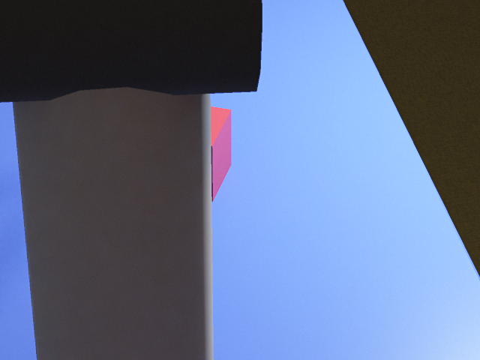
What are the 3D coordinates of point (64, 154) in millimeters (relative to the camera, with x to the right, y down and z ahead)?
(-51, -7, 473)

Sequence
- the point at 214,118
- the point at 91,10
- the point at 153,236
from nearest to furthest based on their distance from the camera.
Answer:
the point at 91,10 → the point at 153,236 → the point at 214,118

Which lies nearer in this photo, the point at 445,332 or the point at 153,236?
the point at 153,236

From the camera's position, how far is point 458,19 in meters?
2.583

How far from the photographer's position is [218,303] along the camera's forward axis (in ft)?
3.004

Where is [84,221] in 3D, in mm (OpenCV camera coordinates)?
(-46, 12, 485)

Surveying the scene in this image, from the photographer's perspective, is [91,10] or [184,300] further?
[184,300]

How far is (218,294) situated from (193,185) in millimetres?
433

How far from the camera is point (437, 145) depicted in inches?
90.39

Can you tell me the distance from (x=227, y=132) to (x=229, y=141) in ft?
0.036

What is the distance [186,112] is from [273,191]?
529 mm

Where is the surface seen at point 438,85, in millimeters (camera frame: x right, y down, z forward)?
(294, -141, 2424)

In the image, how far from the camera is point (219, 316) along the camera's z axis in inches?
35.67

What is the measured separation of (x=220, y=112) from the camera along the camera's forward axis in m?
1.000

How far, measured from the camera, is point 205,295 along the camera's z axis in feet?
1.721

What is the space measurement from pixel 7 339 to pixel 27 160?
419 mm

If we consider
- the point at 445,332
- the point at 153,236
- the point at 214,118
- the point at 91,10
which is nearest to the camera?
the point at 91,10

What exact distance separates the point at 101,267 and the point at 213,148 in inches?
18.98

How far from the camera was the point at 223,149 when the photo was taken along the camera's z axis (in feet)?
3.274

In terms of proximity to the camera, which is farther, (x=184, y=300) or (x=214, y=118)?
(x=214, y=118)

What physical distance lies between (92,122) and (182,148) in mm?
31

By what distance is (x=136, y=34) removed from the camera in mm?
437

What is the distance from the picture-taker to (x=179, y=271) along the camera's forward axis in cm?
50.5
